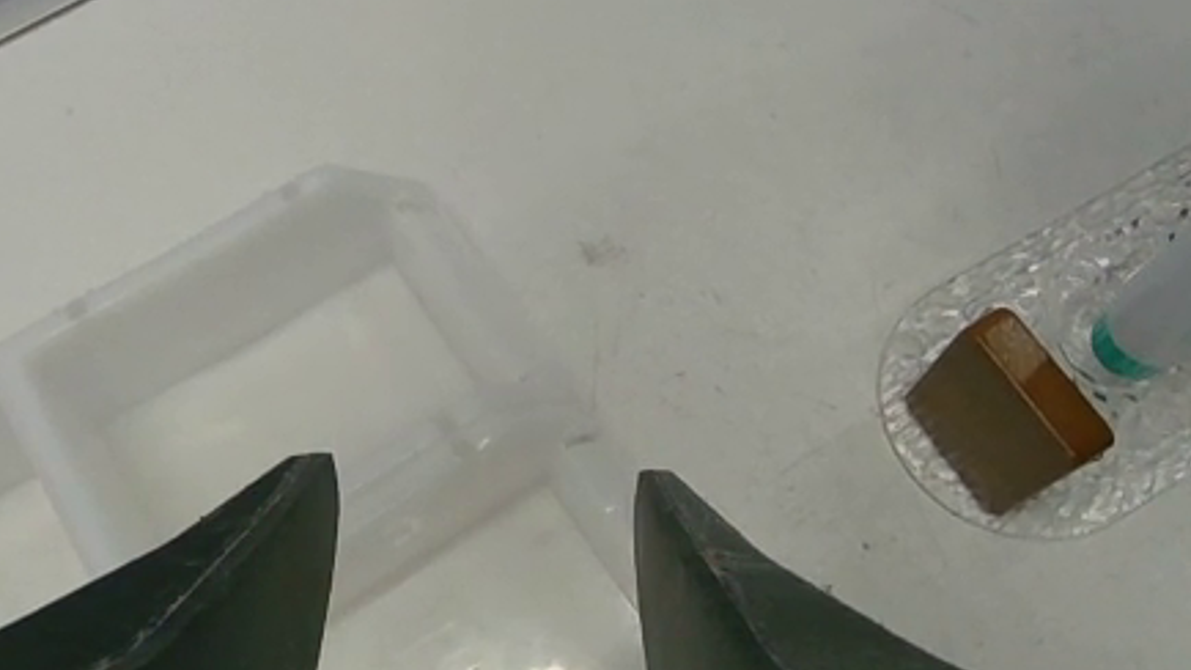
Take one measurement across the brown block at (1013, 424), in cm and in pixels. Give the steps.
True size ≈ 5.7 cm
Edge pixels: (951, 343), (1055, 478)
Size in the image = √((1055 - 951)² + (478 - 343)²) = 170 px
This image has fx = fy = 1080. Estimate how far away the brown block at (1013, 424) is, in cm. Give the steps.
Distance from the camera = focal length · true size / size in the image = 1080 · 5.7 / 170 = 36.2 cm
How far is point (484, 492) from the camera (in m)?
0.413
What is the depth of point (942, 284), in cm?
46.6
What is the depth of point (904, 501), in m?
0.434
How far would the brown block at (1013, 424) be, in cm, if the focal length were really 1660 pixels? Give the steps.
Distance from the camera = focal length · true size / size in the image = 1660 · 5.7 / 170 = 55.7 cm
